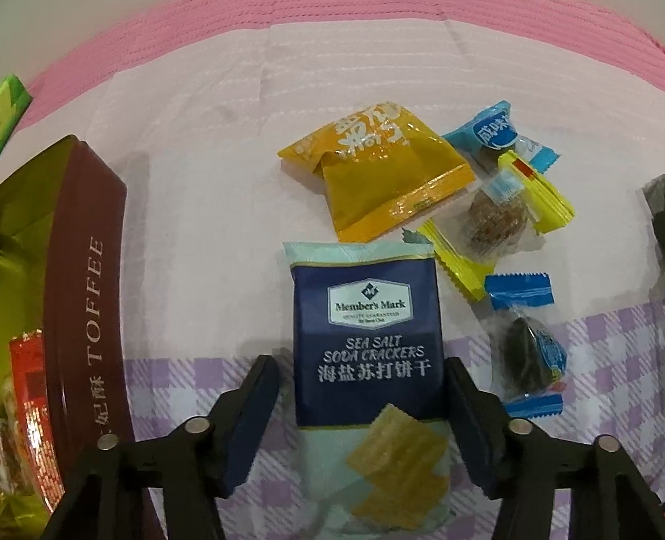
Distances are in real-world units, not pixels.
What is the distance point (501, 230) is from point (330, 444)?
0.364 ft

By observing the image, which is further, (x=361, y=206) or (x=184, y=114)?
(x=184, y=114)

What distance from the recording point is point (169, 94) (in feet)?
0.606

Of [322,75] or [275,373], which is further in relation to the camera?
[322,75]

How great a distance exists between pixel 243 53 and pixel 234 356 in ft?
0.689

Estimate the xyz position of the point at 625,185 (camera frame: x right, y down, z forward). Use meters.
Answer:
(0.200, -0.061, 0.149)

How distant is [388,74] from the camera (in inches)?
7.18

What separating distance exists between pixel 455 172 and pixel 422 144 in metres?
0.020

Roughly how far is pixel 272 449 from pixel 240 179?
5.16 inches

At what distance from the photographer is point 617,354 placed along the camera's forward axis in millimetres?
116

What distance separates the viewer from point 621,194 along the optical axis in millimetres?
146

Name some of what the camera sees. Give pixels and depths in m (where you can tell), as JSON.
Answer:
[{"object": "gold toffee tin", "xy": [88, 289], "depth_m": 0.117}, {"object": "light blue candy", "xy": [499, 137], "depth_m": 0.134}, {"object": "red pack", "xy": [30, 395]}, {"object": "orange snack bag", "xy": [383, 169], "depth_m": 0.133}]

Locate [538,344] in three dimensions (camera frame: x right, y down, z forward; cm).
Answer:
(8.3, 3.0, 10.9)

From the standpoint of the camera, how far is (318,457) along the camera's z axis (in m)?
0.102

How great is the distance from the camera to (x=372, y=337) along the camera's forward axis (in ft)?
0.369

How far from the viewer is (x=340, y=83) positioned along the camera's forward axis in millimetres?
182

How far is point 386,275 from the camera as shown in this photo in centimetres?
11.8
